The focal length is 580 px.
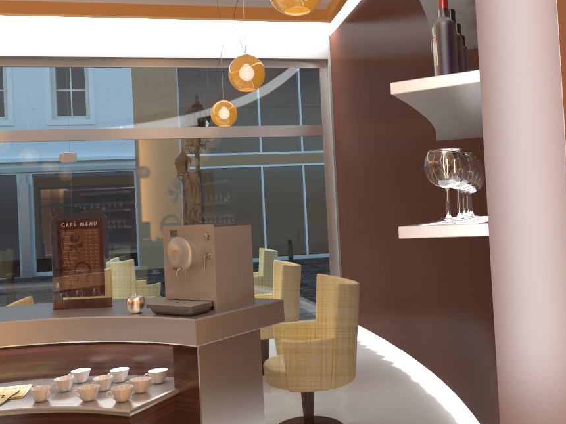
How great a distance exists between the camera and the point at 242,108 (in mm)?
7481

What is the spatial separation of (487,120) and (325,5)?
5.93m

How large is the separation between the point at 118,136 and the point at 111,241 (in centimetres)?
129

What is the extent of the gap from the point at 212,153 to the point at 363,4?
2578mm

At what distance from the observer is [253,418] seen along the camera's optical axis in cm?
246

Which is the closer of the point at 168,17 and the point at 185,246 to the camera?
the point at 185,246

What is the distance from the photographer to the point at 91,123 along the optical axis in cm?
711

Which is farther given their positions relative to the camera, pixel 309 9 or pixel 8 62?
pixel 8 62

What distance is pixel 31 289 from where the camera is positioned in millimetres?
6940

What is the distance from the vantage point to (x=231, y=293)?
233 centimetres

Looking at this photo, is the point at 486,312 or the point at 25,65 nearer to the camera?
the point at 486,312

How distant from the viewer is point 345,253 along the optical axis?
24.3 feet

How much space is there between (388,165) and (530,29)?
428 centimetres

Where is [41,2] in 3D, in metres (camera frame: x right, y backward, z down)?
(-2.70, -6.52, -2.34)

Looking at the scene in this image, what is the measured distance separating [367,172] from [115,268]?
3255 millimetres

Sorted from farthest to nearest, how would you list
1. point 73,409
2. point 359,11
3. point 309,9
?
1. point 359,11
2. point 309,9
3. point 73,409

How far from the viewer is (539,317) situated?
5.00 feet

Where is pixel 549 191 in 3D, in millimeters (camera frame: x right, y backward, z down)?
(693, -1509, -54)

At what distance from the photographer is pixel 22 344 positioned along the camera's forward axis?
2.31m

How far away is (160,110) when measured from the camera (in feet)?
23.9

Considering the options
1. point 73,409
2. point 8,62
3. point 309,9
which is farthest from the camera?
point 8,62

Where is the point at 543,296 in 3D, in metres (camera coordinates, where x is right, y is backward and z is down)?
(0.68, -1.52, 0.22)

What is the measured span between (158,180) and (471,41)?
5152 millimetres
